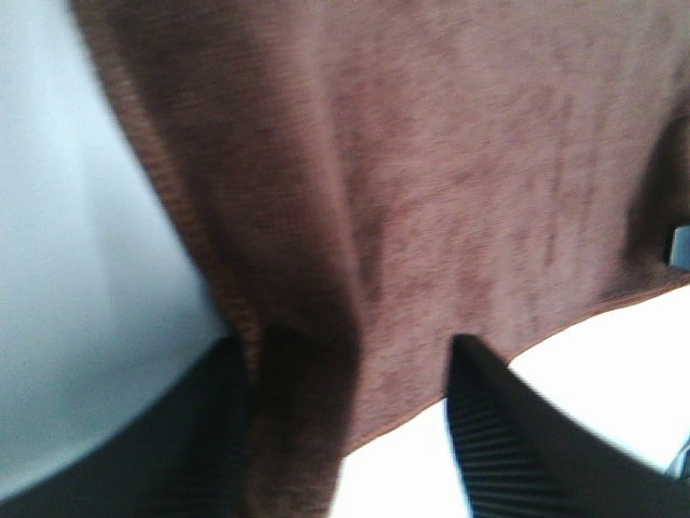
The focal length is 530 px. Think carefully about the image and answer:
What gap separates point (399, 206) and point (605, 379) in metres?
0.22

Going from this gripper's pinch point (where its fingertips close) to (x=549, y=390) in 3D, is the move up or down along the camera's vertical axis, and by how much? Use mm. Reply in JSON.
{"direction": "down", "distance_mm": 42}

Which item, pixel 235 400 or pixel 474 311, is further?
pixel 474 311

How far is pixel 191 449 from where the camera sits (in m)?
0.08

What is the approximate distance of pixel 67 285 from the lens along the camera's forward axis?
95mm

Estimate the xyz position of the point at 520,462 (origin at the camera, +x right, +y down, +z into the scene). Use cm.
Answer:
(2.5, 3.2, 7.6)

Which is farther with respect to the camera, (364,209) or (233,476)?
(364,209)

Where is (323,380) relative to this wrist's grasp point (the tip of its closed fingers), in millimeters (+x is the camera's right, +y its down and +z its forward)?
(-5, 5, 13)

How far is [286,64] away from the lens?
0.361ft

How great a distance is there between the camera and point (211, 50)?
100 millimetres

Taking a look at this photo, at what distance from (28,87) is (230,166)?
0.120 ft

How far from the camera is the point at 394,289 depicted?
0.15 metres

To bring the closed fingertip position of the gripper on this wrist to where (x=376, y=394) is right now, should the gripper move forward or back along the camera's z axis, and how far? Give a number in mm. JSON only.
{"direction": "forward", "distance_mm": 39}

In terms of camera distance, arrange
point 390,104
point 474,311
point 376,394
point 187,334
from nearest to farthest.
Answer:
point 187,334
point 390,104
point 376,394
point 474,311

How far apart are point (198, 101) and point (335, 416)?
3.29 inches

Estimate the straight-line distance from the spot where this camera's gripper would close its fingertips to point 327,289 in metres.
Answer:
0.02

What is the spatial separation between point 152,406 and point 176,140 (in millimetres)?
48

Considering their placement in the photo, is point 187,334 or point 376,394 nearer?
point 187,334

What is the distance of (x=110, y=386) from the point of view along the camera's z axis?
0.341ft

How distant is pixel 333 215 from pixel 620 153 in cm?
18.0

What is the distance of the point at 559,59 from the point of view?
0.19m

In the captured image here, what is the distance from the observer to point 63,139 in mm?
89

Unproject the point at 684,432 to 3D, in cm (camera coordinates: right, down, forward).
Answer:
(31.1, 17.9, 48.9)

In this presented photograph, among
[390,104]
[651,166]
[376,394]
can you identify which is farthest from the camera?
[651,166]

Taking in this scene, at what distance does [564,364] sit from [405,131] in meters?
0.17

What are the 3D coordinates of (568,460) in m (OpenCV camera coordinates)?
(0.030, 0.030, 0.071)

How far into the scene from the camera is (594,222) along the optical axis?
0.24 meters
